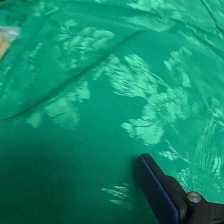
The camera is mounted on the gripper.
[request] Find the depth of pixel (x=71, y=116).
[reply] 133mm
[request] Depth reading at the cloth at pixel (x=128, y=47)?
[reply] 186mm
[request] which of pixel (x=47, y=130) and pixel (x=196, y=42) does the camera see from farther away
[reply] pixel (x=196, y=42)
[request] How far is pixel (x=163, y=34) from where the picture was taken?
[reply] 211mm
[request] Pixel (x=186, y=76) is how far from the camera?
[reply] 180mm
[request] Measure the straight-line distance from the cloth at pixel (x=128, y=47) to pixel (x=47, y=130).
[reply] 113mm
[request] what's the real distance pixel (x=186, y=76) to pixel (x=51, y=221)
[reply] 162mm
[request] Which of these two is further from the camera: pixel (x=51, y=221), pixel (x=17, y=10)?
[reply] pixel (x=17, y=10)
